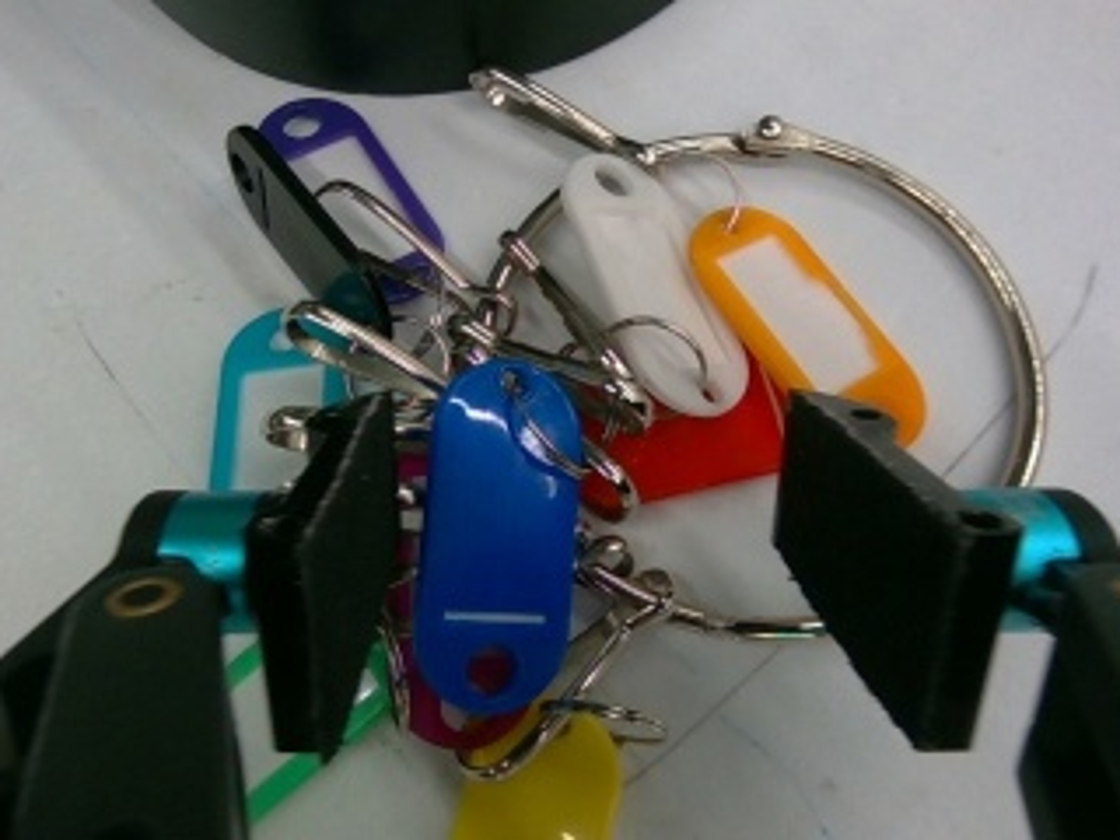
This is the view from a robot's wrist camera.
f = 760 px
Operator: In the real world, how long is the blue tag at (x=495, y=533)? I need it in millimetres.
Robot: 48 mm
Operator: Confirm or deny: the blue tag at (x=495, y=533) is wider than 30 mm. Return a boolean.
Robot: False
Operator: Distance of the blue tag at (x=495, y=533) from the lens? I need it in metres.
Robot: 0.098 m
